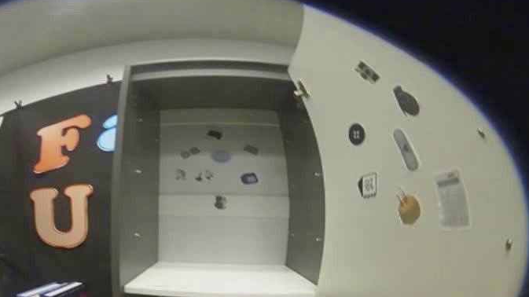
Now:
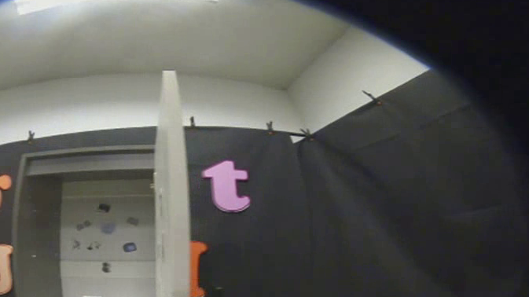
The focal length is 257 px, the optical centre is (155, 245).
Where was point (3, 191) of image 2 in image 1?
[81, 130]
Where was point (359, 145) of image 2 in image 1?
out of view
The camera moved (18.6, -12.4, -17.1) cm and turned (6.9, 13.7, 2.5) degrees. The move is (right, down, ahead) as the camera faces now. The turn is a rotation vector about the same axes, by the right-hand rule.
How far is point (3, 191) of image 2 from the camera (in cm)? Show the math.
In image 1: (81, 130)
Lens distortion: too large to triangulate
Depth ≈ 109.2 cm
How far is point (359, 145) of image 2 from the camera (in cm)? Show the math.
In image 1: out of view, so can't triangulate
Depth ≈ 74.2 cm
